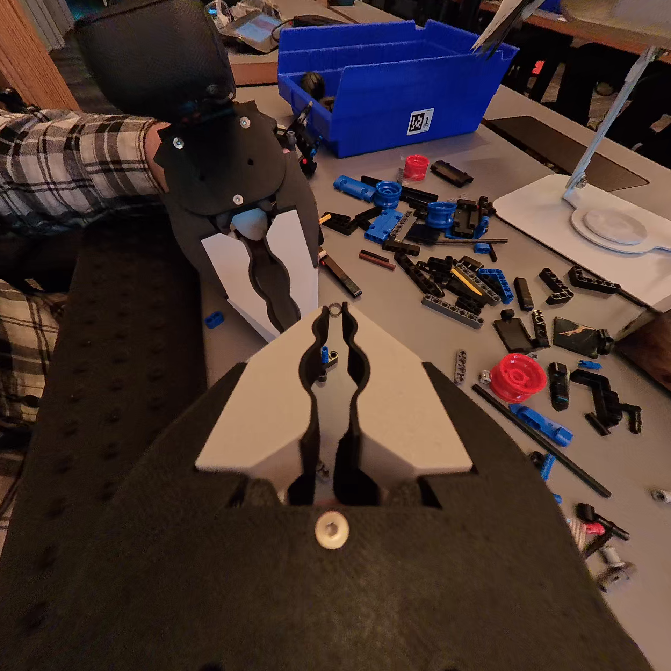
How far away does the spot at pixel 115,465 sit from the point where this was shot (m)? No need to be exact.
Roughly 0.16 metres.
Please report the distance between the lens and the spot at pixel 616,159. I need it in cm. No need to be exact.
Roughly 44 centimetres.
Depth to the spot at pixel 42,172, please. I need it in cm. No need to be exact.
Roughly 25 centimetres.
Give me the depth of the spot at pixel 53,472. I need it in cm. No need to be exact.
Roughly 16 centimetres.
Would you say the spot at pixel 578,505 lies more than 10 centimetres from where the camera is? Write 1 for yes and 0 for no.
1
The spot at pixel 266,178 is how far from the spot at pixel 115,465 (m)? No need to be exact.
Roughly 0.19 metres.
